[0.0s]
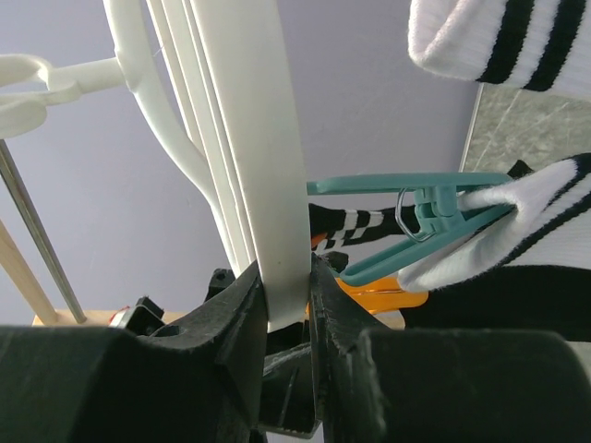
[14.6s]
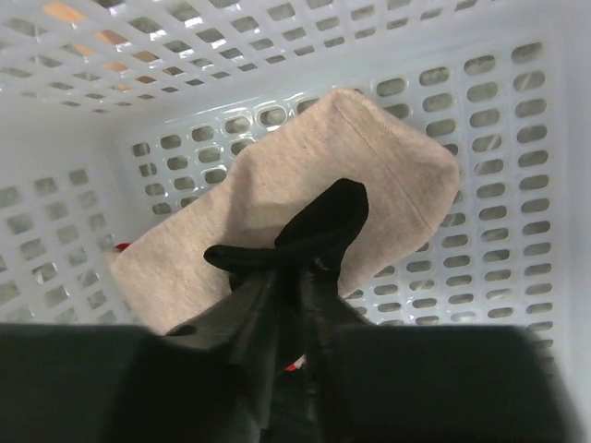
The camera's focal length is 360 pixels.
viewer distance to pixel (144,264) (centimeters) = 15
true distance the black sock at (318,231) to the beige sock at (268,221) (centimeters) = 2
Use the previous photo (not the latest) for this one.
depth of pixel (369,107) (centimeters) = 60
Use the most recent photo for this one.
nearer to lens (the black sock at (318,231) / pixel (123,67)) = pixel (123,67)
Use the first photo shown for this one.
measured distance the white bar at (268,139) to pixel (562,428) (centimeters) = 8
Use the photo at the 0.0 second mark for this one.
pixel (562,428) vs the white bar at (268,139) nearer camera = pixel (562,428)
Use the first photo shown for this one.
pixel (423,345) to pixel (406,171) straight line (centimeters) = 65
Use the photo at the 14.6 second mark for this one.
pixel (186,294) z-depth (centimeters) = 15
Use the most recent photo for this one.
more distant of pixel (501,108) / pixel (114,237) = pixel (114,237)
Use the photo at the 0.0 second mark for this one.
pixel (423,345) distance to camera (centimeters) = 3
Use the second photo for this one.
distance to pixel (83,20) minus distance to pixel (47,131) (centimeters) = -6
